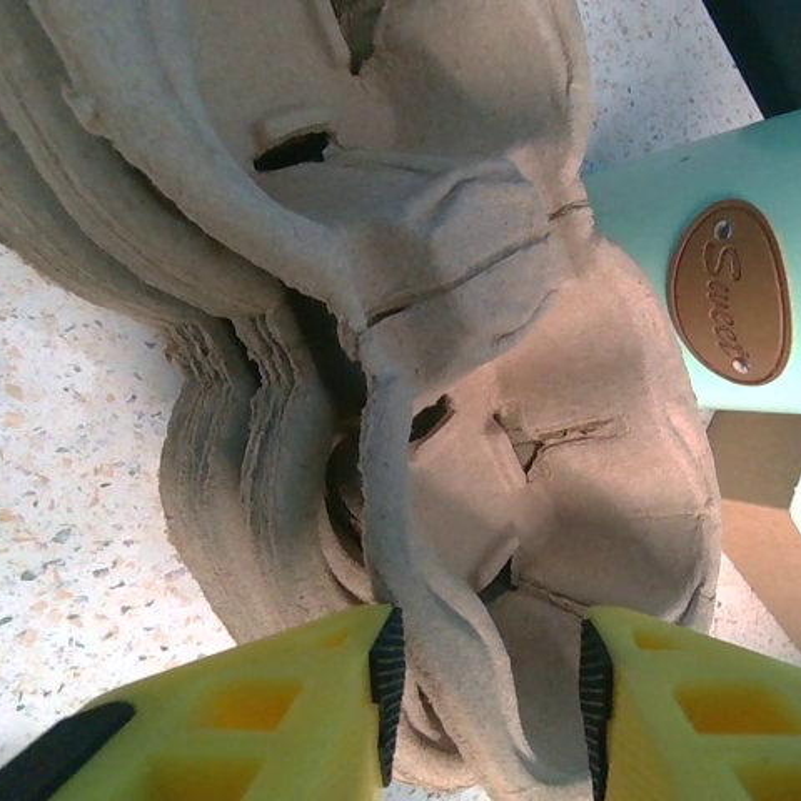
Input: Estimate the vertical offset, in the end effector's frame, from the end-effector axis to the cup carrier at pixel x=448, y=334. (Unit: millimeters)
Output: 33 up
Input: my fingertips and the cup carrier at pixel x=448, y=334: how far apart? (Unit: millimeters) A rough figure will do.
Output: 48
